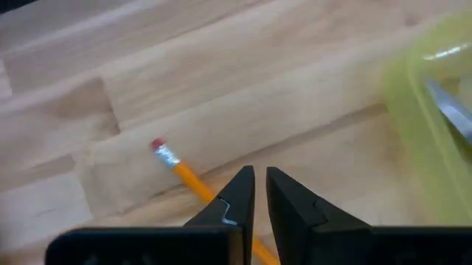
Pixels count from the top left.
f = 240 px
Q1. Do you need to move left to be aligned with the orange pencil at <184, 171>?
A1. yes

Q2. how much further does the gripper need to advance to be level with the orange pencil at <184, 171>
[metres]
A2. 0.031

